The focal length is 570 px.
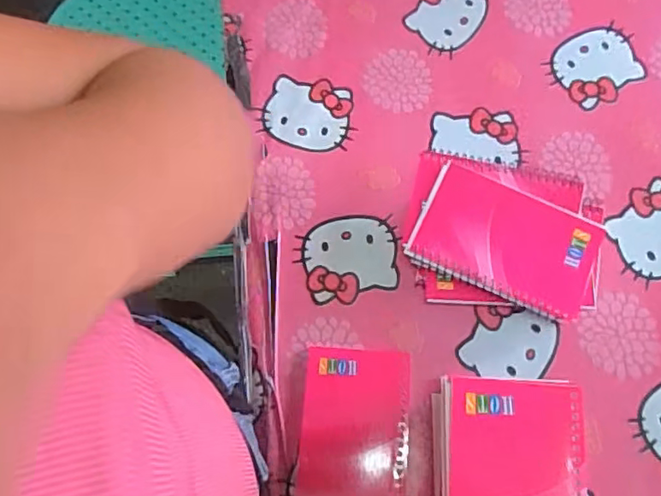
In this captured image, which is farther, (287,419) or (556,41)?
(556,41)

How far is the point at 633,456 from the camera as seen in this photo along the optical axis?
42.0 centimetres

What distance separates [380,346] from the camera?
447 millimetres

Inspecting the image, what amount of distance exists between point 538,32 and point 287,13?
0.790 feet

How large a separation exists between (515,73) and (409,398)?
0.314 metres

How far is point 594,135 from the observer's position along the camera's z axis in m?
0.503

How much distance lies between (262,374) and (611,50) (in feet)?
1.419

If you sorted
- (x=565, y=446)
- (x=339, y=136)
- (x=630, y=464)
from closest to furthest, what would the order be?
(x=565, y=446)
(x=630, y=464)
(x=339, y=136)

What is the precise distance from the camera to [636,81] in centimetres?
52.0

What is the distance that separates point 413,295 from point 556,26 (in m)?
0.299

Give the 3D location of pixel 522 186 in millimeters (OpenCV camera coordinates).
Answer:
(151, -49, 446)

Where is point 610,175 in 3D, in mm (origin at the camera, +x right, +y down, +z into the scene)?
(243, -63, 492)

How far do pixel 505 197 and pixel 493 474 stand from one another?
205 mm

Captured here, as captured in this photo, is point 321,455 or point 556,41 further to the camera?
point 556,41

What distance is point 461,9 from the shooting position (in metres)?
0.554

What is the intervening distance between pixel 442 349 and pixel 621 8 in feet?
1.219

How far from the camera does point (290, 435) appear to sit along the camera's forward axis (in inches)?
16.98

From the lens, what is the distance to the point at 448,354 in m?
0.448

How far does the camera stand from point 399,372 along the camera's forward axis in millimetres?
440

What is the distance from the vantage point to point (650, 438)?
0.422 metres

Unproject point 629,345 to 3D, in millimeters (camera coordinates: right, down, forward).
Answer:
(237, 78, 445)

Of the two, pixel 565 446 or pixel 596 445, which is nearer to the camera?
pixel 565 446

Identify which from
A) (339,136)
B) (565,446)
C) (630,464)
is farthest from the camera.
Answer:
(339,136)
